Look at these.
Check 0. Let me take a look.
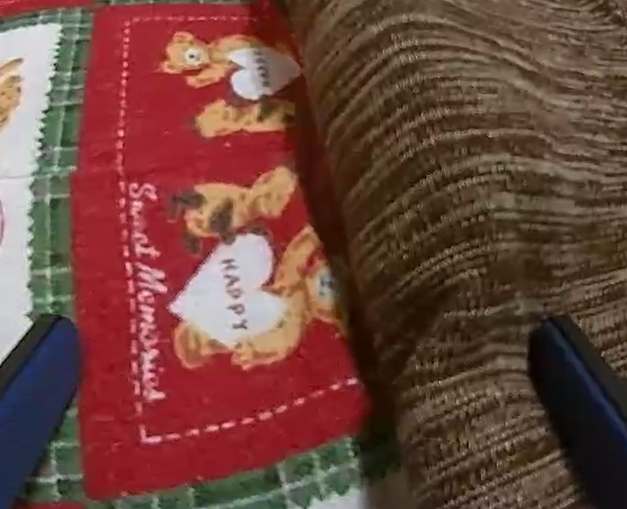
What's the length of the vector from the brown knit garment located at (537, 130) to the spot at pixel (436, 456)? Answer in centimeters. 7cm or so.
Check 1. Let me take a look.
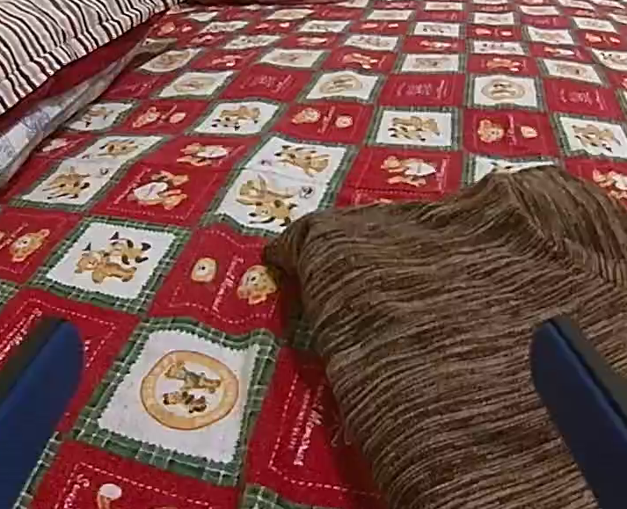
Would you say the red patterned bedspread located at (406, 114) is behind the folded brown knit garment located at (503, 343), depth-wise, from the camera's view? Yes.
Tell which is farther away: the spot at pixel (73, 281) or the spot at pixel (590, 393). That's the spot at pixel (73, 281).
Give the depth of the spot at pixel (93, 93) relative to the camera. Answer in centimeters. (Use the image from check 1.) The camera is 58cm from the spot at pixel (93, 93).
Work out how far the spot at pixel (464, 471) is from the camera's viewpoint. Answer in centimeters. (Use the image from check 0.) Maybe 8cm.
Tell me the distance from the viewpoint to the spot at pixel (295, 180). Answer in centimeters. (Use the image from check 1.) 43cm or so.
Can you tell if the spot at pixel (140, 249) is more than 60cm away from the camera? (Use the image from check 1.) No.
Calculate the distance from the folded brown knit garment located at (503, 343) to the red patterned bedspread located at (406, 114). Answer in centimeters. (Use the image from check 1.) Around 34cm, point to point.
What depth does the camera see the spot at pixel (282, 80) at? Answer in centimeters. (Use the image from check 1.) It's 62cm away.
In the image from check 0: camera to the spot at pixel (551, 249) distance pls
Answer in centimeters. The depth is 10cm.
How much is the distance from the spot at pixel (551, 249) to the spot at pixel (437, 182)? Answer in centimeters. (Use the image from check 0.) I get 3cm.
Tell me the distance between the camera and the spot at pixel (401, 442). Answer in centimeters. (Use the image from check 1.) Depth: 21cm.
